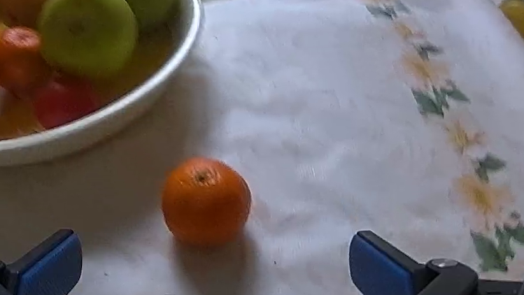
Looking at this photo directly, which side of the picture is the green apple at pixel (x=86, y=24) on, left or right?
left

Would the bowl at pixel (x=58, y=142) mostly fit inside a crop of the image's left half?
yes

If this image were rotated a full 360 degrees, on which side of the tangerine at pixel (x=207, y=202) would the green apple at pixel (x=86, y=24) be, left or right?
left

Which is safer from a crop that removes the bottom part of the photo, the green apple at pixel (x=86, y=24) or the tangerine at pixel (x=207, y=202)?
the green apple

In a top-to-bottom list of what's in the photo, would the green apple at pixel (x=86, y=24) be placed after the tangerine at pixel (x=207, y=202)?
no

